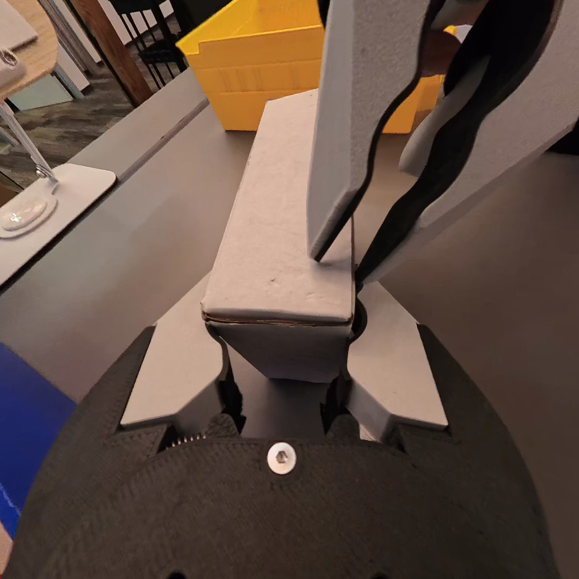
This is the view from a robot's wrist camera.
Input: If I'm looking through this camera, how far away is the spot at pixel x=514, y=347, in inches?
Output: 6.1 in
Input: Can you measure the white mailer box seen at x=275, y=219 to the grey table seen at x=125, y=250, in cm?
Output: 25.3 cm
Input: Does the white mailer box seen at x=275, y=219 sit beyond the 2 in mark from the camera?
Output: yep
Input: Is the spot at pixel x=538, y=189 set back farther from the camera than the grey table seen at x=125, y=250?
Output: nope
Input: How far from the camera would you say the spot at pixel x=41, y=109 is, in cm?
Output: 308.6 cm
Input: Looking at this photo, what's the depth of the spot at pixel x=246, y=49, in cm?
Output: 26.1 cm
